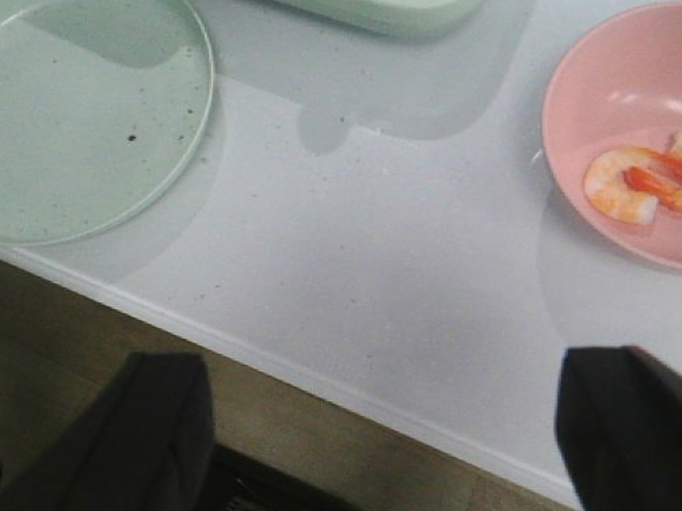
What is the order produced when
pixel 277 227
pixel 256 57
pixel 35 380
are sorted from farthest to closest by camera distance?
pixel 35 380, pixel 256 57, pixel 277 227

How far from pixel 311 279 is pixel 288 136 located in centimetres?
8.8

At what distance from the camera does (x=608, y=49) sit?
12.68 inches

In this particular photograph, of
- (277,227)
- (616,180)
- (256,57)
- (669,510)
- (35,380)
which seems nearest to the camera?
(669,510)

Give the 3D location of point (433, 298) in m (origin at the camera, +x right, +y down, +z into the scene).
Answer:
(0.048, 0.023, 0.348)

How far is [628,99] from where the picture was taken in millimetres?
344

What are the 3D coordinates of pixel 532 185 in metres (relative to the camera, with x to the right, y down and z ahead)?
(0.105, -0.039, 0.360)

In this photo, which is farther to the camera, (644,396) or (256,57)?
(256,57)

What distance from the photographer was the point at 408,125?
1.243ft

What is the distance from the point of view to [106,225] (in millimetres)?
366

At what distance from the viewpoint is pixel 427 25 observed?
34.5 cm

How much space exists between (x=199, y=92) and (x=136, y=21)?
0.069 m

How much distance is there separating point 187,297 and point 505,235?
0.568ft

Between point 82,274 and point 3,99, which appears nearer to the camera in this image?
point 82,274

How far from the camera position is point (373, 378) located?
340 mm

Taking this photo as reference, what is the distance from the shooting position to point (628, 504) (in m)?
0.085

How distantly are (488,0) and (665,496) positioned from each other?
0.369 metres

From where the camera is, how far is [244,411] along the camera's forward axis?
114.3 cm

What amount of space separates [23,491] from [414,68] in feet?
1.144

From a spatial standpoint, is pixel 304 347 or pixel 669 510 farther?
pixel 304 347

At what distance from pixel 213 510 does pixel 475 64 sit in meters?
0.780

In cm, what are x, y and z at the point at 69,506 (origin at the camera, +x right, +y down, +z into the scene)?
(-3.0, 2.7, 7.7)

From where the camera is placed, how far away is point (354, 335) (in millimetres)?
347
